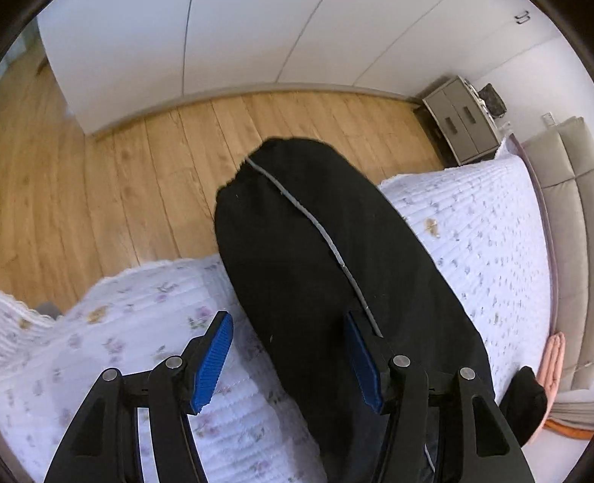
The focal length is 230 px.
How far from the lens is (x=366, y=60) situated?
31.29 inches

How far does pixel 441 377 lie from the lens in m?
0.062

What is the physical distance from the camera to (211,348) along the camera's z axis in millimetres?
84

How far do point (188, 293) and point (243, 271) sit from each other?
3.6 centimetres

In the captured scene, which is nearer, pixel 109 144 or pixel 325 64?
pixel 109 144

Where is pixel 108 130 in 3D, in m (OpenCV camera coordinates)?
(-0.652, -0.401, 0.550)

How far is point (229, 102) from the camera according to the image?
75.9cm

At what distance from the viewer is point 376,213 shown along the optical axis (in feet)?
0.476

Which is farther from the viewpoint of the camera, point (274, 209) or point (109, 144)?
point (109, 144)

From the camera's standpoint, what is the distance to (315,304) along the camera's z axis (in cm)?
11.3

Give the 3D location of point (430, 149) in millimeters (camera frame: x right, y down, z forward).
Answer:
(842, -593, 1226)

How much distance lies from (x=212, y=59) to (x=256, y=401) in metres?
0.862

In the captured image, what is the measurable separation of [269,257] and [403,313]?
8.6 cm

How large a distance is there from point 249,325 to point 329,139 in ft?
2.996

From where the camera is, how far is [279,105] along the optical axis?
840 mm

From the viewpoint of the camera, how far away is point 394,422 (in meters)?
0.046

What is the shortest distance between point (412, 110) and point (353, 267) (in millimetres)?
1645

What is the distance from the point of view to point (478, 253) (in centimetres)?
23.9

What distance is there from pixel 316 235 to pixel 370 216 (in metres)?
0.041

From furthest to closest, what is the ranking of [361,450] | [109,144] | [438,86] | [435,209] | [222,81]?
1. [438,86]
2. [222,81]
3. [109,144]
4. [435,209]
5. [361,450]

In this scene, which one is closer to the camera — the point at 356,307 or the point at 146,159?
the point at 356,307

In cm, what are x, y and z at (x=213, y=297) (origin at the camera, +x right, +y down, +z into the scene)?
(-4.8, 3.2, 12.5)

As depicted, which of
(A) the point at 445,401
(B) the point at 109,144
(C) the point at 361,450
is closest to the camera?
(A) the point at 445,401
